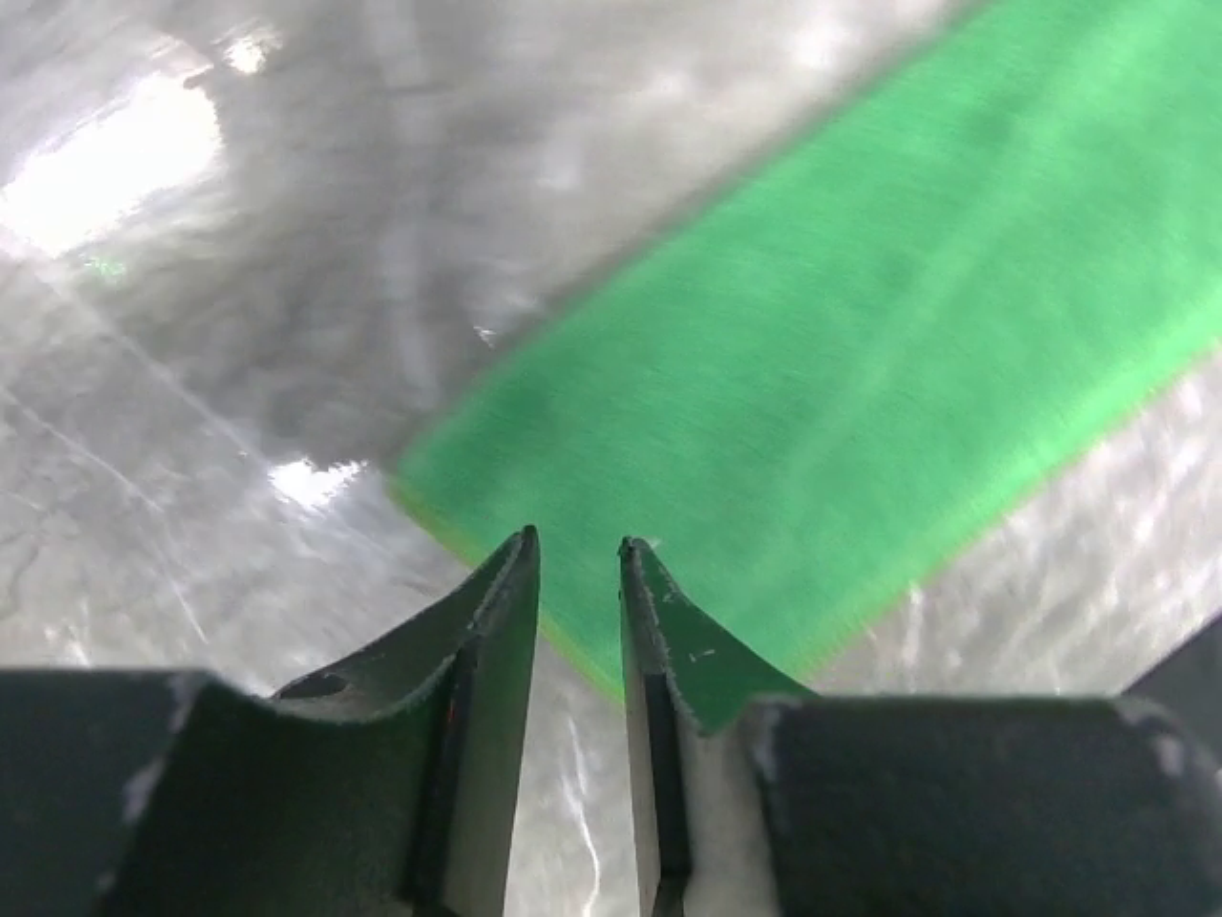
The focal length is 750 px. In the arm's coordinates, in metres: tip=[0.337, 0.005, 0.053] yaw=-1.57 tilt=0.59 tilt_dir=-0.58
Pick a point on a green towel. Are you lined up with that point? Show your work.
Green towel: at (833, 377)
Going straight down, the gripper lands at: (527, 472)
Offset right in the picture ≈ 0.087 m
Offset up in the picture ≈ 0.017 m
Picture right, in the arm's axes = (cos(yaw), sin(yaw)) = (cos(-1.57), sin(-1.57)) = (0.001, -1.000)
Picture up, in the arm's axes = (-sin(yaw), cos(yaw)) = (1.000, 0.001)
Move = offset right · picture right + offset up · picture up = 0.087 · (0.001, -1.000) + 0.017 · (1.000, 0.001) = (0.017, -0.087) m
Target = tip + move = (0.337, 0.005) + (0.017, -0.087) = (0.354, -0.082) m
Length of the move = √(0.017² + (-0.087)²) = 0.089 m
Lined up (within 0.02 m)? 0.089 ≥ 0.02, so no
